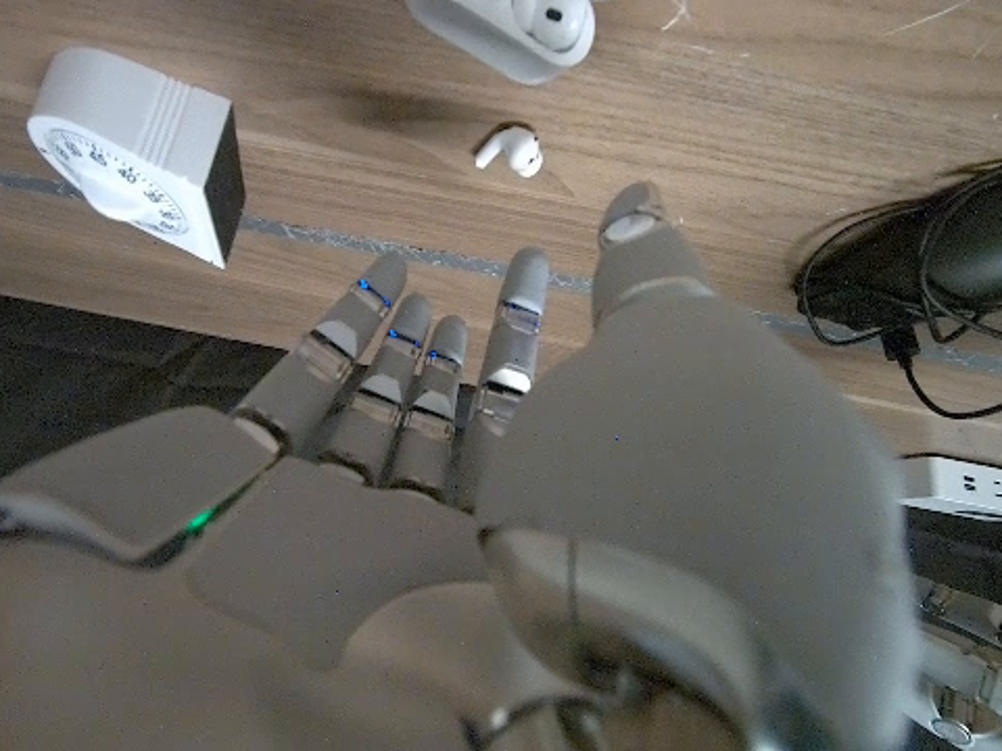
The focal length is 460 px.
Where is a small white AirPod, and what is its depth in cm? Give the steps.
Position in the image: (516, 142)
Edge pixels: (485, 144), (540, 155)
Size in pixels = √((540 − 485)² + (155 − 144)²) = 56 px
True size ≈ 2.6 cm
Distance from the camera = focal length × true size ÷ size in pixels = 460 × 2.6 ÷ 56 = 21.4 cm
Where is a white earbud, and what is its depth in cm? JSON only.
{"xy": [554, 32], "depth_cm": 13.6}
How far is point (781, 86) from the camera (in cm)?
16.8
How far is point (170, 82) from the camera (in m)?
0.210
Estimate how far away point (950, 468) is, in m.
0.515
